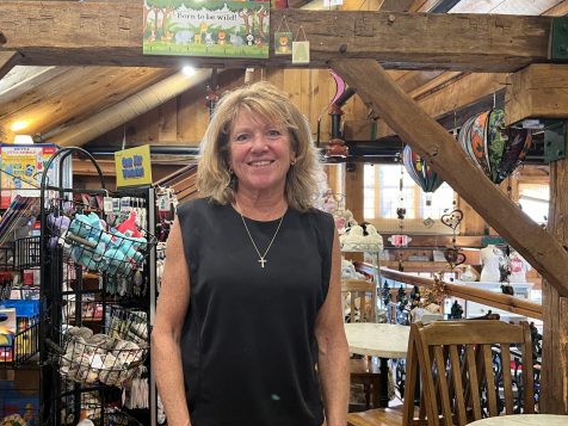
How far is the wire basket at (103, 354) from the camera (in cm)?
202.5
